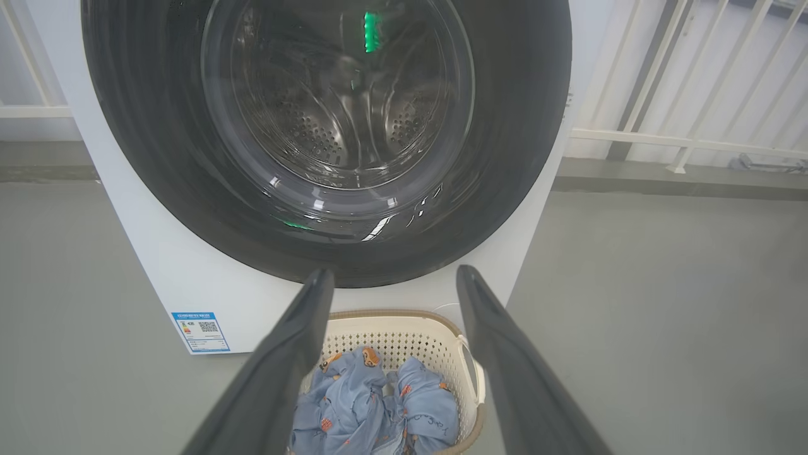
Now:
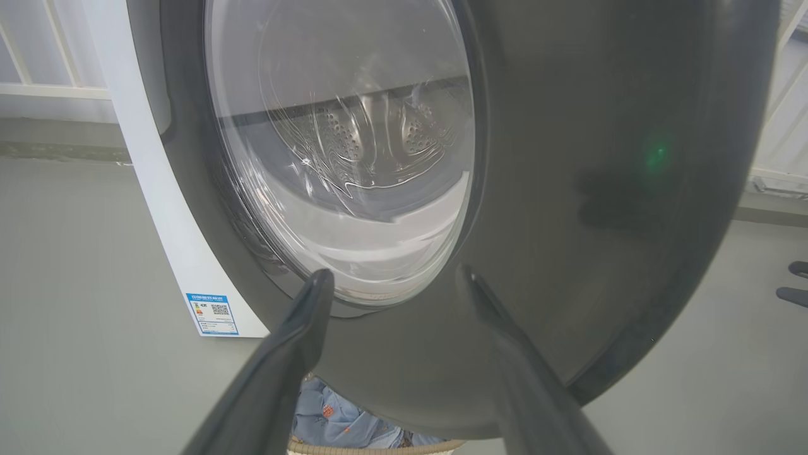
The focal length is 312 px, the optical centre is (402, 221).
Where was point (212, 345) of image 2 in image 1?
[203, 363]
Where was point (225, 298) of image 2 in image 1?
[212, 315]
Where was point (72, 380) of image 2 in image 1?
[60, 410]
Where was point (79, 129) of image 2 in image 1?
[55, 149]
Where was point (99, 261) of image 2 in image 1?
[82, 284]
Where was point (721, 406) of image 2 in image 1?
[726, 385]
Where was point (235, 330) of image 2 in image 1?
[225, 346]
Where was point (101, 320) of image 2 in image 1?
[87, 345]
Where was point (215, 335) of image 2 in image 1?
[206, 352]
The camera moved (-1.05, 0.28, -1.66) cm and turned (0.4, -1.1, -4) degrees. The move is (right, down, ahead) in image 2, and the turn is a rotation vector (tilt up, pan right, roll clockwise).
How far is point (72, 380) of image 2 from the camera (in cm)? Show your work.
In image 1: (60, 410)
Lens distortion: too large to triangulate
Estimated depth ~ 48.7 cm
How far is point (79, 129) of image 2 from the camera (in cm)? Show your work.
In image 1: (55, 149)
Lens distortion: too large to triangulate
Estimated depth ~ 110.6 cm
